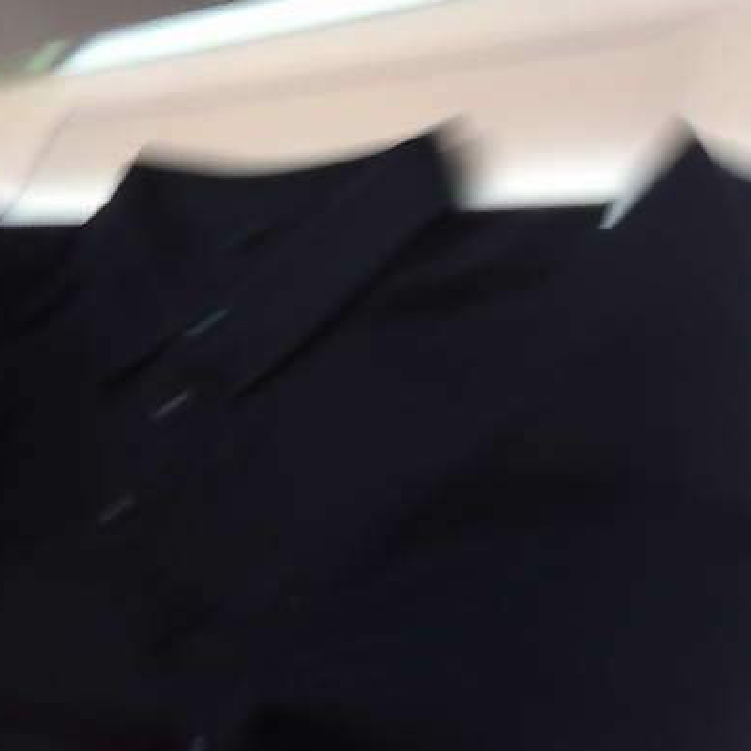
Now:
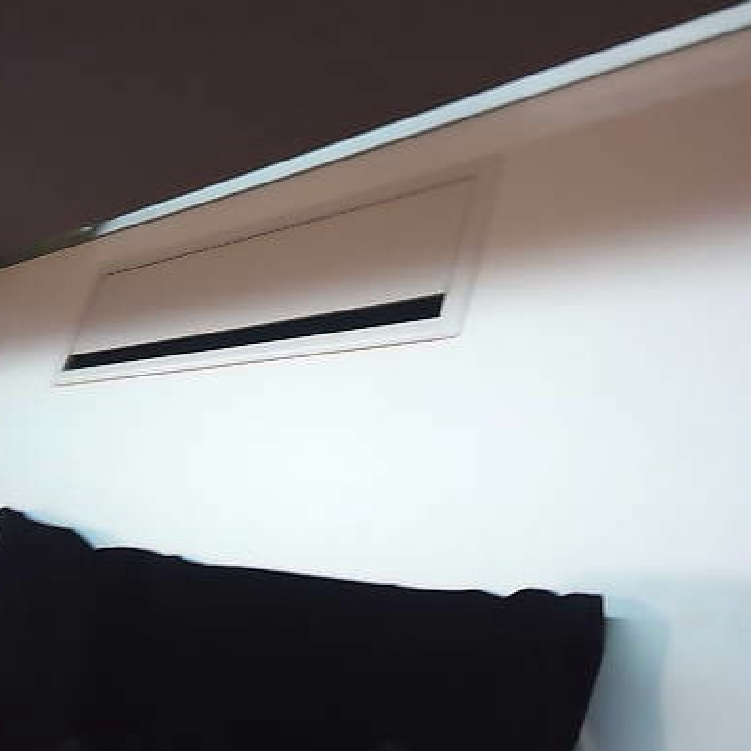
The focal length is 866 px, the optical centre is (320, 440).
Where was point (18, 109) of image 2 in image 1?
out of view
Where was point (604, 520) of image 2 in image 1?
out of view
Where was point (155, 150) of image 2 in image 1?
out of view
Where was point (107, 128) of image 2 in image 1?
out of view
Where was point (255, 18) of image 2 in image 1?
out of view
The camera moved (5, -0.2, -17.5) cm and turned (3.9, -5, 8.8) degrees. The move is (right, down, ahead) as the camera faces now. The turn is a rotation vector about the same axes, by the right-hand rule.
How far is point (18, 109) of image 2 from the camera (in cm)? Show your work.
Same point in image 1: out of view, so can't triangulate
Depth ≈ 58.9 cm
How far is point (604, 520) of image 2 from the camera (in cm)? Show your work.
Same point in image 1: out of view, so can't triangulate
Depth ≈ 34.8 cm
